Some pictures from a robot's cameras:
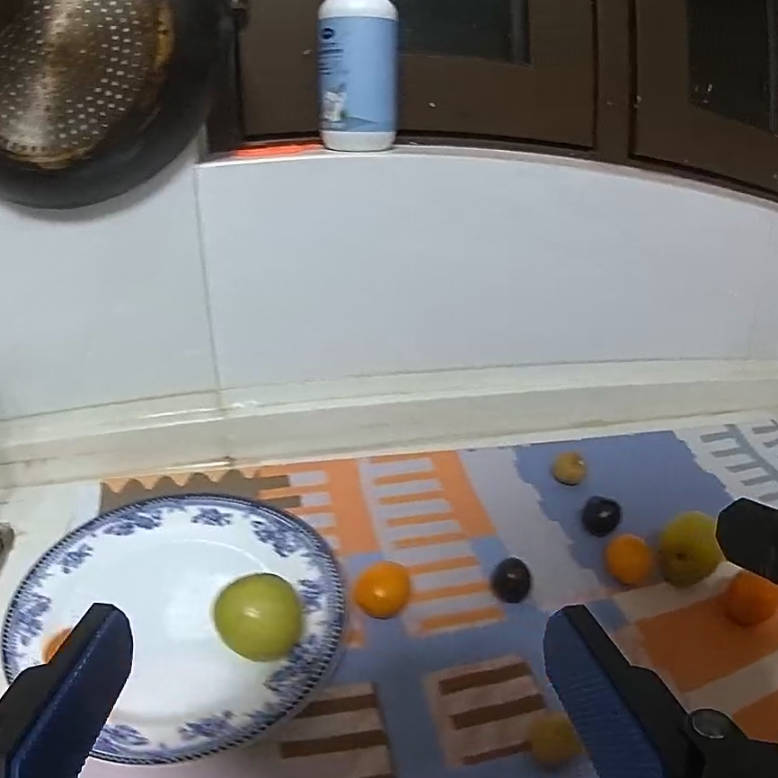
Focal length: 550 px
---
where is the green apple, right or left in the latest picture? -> left
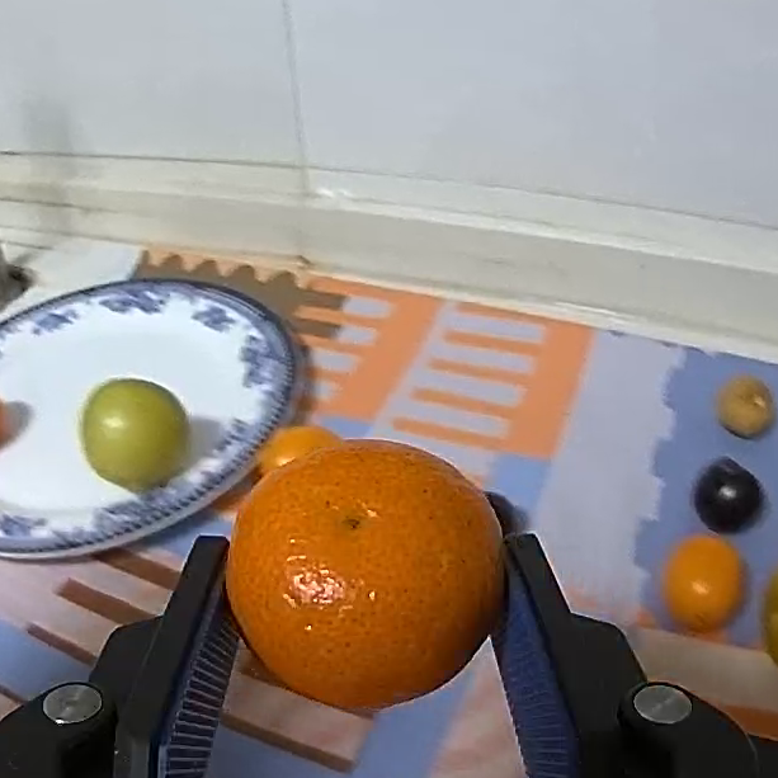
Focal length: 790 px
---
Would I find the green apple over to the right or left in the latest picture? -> left
